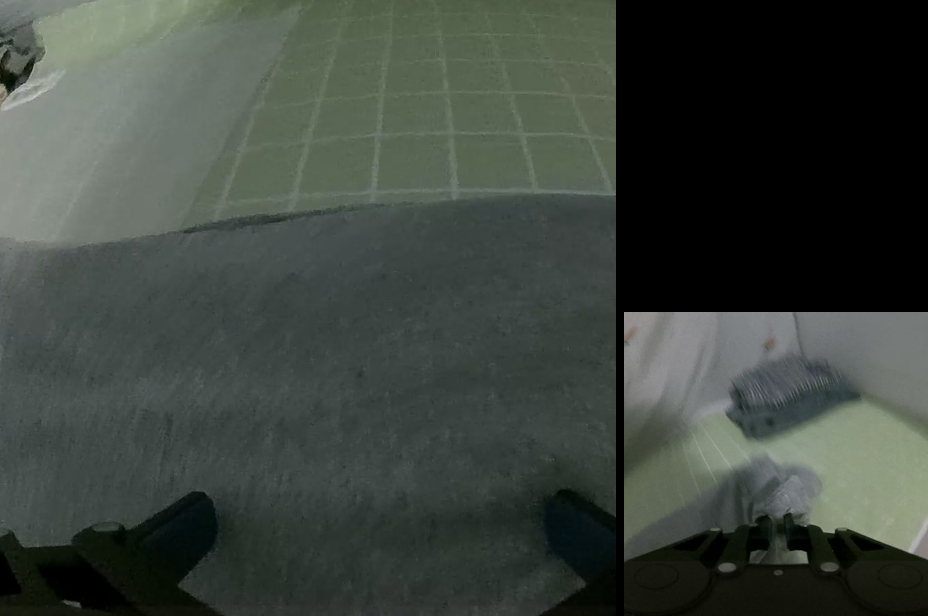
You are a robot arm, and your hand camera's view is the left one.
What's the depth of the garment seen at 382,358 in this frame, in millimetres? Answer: approximately 167mm
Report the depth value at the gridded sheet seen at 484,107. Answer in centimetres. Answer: approximately 26.8cm
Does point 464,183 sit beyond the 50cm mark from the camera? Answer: nope
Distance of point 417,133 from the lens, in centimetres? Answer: approximately 26.2cm
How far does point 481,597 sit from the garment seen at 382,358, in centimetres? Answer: approximately 8.3cm
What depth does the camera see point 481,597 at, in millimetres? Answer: approximately 115mm
